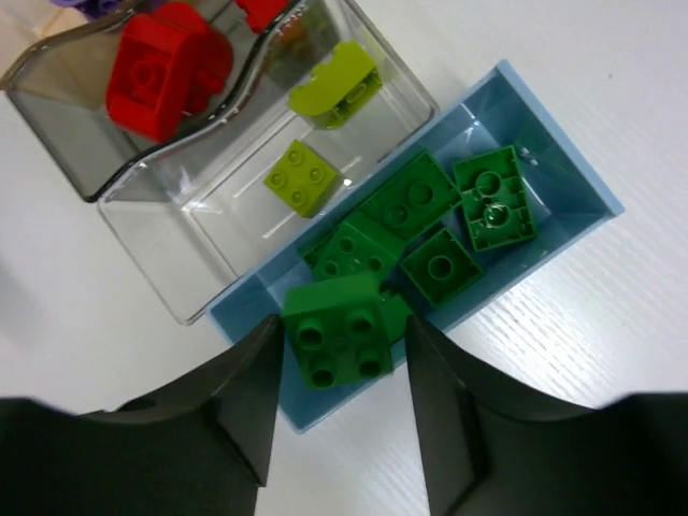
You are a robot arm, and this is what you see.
If this photo were flipped vertically, which side of the red lego @ (173, 63) would the green brick @ (498, 214) appear on, left or right? Answer: Right
To pass between the green brick @ (498, 214) and the red lego @ (173, 63) without going around either, which side of the red lego @ (173, 63) should the fingers skim past, left or right? Answer: Right
